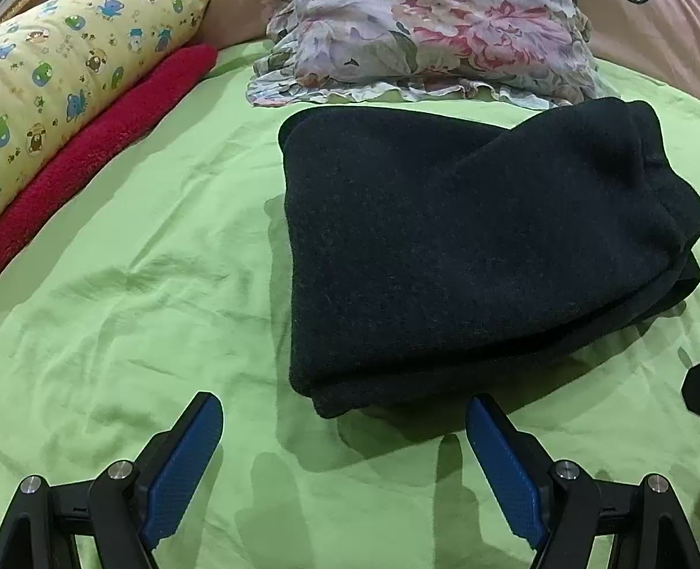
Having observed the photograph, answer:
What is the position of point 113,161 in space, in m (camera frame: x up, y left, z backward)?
(0.135, 0.251, -0.301)

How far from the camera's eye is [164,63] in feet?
1.185

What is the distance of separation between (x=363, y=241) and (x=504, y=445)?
77 millimetres

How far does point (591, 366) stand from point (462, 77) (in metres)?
0.326

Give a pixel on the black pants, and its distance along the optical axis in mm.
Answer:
(472,254), 118 mm

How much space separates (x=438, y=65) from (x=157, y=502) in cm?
40.6

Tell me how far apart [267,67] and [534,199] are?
15.02 inches

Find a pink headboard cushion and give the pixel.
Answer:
(685, 6)

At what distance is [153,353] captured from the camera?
0.153 m

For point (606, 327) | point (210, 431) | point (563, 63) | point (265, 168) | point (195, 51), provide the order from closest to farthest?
point (210, 431) < point (606, 327) < point (265, 168) < point (563, 63) < point (195, 51)

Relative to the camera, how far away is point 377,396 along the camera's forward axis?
0.333 ft

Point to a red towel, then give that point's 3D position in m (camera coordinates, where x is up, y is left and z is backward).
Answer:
(110, 144), at (0.154, 0.255, -0.295)

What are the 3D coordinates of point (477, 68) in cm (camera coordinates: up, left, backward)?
(23.2, -13.7, -31.0)

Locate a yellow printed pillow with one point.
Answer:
[23, 98]

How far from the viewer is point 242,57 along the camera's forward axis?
1.344 ft

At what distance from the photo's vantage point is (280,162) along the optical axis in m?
0.255

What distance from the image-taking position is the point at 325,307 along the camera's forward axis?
0.107 meters

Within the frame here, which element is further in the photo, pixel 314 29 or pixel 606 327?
pixel 314 29

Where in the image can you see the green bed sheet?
(110, 317)

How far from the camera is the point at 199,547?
0.095 m

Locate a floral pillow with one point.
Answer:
[426, 29]

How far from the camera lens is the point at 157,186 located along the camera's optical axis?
249 millimetres

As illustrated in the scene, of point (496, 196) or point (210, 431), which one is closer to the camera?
point (210, 431)
